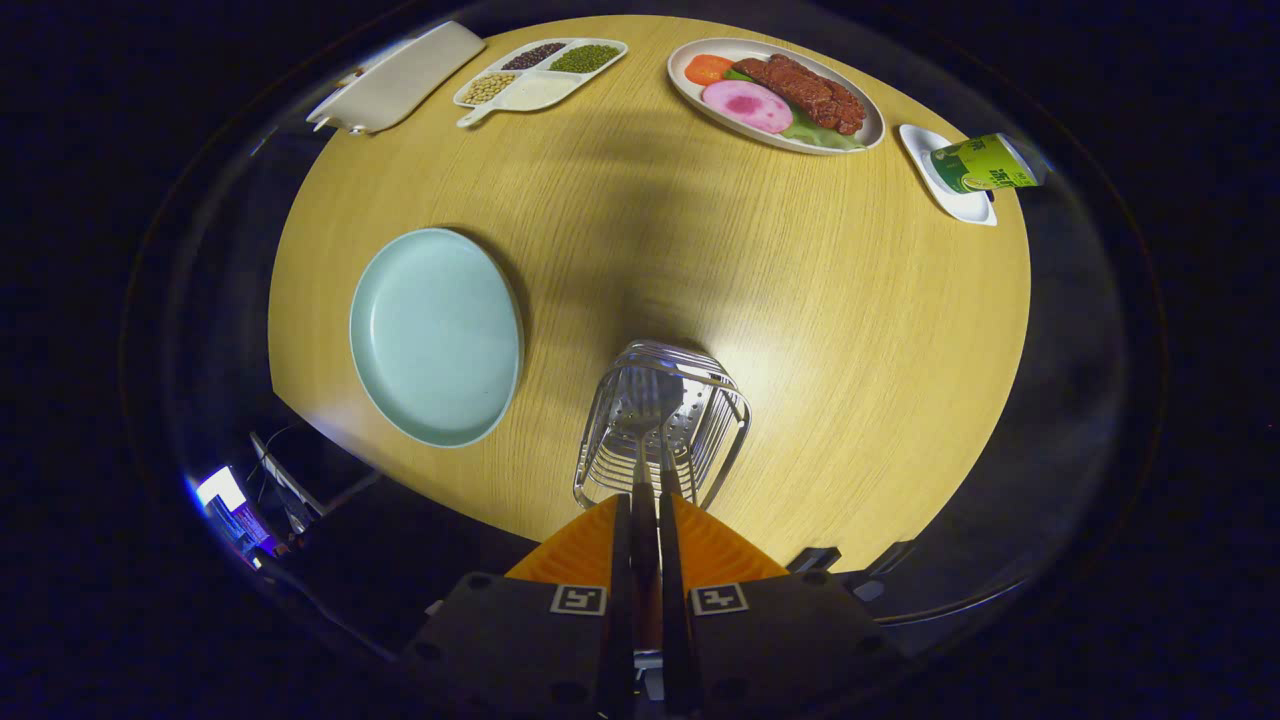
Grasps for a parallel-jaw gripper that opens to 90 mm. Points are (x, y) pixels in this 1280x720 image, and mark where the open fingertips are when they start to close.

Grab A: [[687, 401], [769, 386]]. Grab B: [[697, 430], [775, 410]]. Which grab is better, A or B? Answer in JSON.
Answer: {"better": "B", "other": "blocked"}

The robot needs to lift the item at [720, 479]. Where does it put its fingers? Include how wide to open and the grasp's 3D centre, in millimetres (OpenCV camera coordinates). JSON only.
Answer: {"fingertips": [[706, 431], [750, 441]], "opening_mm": 36, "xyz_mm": [61, 55, 239]}

